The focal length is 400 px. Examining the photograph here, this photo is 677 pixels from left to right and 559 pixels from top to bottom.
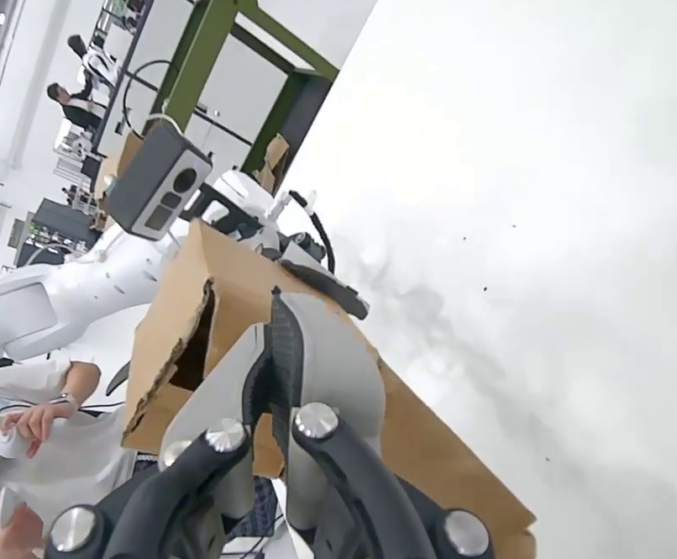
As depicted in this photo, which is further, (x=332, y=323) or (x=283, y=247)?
(x=283, y=247)

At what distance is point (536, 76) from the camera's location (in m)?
0.36

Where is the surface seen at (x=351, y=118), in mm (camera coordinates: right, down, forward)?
(12, -219, 566)

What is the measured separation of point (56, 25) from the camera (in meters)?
4.96

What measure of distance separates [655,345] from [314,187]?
0.45m

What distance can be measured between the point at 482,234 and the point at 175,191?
246 millimetres

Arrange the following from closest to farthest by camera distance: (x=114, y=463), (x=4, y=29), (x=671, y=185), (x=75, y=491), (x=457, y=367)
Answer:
(x=671, y=185), (x=457, y=367), (x=75, y=491), (x=114, y=463), (x=4, y=29)

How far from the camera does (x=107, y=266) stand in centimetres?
41.0

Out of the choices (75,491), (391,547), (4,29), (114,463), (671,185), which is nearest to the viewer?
(391,547)

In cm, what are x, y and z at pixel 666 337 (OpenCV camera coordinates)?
(18.3, 3.2, 23.4)

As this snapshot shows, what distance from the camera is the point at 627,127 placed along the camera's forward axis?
0.29 m

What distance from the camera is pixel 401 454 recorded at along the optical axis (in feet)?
0.52

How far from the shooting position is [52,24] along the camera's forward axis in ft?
16.22

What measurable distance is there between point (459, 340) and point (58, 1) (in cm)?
702.9

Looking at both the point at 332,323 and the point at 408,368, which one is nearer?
the point at 332,323

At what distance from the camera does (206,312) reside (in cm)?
14.3

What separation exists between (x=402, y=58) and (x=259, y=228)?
1.067 ft

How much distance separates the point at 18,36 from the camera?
483.1cm

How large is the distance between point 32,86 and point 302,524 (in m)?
7.04

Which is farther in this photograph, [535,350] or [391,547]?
[535,350]

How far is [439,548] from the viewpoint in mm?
64

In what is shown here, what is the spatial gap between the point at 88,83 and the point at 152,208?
177.28 inches

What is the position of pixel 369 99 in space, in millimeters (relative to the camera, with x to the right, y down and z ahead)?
(35, -235, 546)
